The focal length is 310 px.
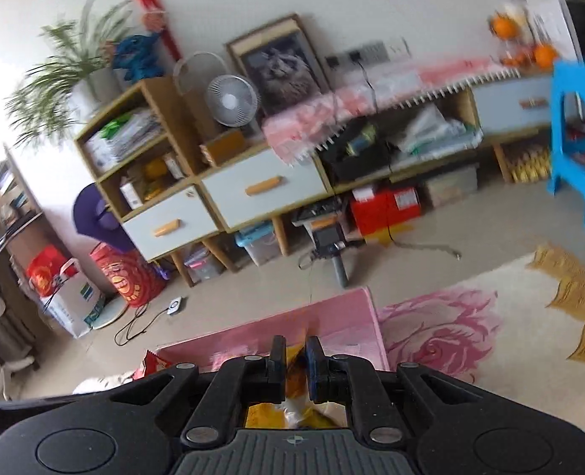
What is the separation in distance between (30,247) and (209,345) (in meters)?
1.824

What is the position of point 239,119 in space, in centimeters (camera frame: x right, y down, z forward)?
(-18.3, -41.2, 102.3)

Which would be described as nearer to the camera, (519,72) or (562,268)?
(562,268)

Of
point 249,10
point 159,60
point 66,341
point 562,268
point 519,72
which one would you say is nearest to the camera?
point 562,268

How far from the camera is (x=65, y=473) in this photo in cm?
3.1

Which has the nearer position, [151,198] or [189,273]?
[151,198]

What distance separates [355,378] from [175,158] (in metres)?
1.204

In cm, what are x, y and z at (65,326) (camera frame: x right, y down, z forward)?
(-131.5, 47.6, 140.7)

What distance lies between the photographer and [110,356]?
3.661 ft

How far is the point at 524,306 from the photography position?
0.733ft

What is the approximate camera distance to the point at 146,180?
1165mm

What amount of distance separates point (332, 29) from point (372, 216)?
0.723 m

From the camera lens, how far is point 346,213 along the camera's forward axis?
1.077 meters

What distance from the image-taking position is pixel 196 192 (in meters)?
1.030

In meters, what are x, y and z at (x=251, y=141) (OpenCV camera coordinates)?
(-0.140, -0.331, 1.034)

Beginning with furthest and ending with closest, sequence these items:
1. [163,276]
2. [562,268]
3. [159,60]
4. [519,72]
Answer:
1. [163,276]
2. [159,60]
3. [519,72]
4. [562,268]

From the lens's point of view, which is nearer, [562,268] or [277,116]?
[562,268]

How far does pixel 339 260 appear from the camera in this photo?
2.910 ft

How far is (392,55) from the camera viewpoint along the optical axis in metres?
1.006

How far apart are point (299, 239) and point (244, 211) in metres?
0.255

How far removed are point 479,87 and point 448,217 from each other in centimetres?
45.0

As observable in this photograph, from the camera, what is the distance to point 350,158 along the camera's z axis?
36.62 inches

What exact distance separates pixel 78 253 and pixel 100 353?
701 millimetres
